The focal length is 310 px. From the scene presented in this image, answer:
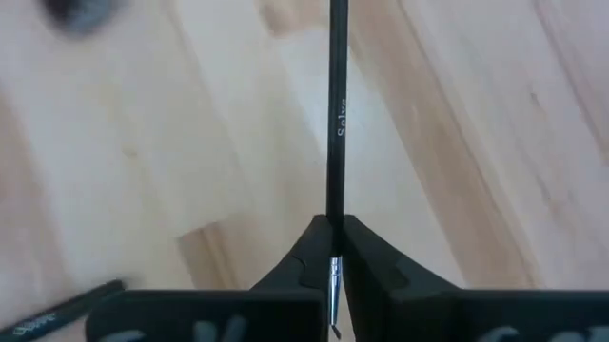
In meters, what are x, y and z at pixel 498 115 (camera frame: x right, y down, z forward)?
(0.110, -0.033, 0.175)

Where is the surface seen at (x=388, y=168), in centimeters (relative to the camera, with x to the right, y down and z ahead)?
(4.5, -0.2, 16.7)

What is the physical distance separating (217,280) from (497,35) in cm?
20.9

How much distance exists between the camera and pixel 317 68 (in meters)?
0.17

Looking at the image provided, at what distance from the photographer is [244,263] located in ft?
0.51

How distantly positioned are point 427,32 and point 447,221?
10.8 centimetres

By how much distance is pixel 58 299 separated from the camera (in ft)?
0.48

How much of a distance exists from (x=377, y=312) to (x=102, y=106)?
0.539ft

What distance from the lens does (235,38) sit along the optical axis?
6.57 inches

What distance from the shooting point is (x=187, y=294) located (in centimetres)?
3.6

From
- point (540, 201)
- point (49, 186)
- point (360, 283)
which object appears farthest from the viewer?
point (540, 201)

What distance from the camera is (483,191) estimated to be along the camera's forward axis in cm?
17.0

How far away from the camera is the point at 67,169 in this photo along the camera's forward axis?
153 mm

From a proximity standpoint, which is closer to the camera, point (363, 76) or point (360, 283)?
point (360, 283)

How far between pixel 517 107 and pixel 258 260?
0.17 metres

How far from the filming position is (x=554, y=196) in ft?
0.57

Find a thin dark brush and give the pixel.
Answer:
[338,114]

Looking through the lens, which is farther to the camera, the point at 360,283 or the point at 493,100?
the point at 493,100
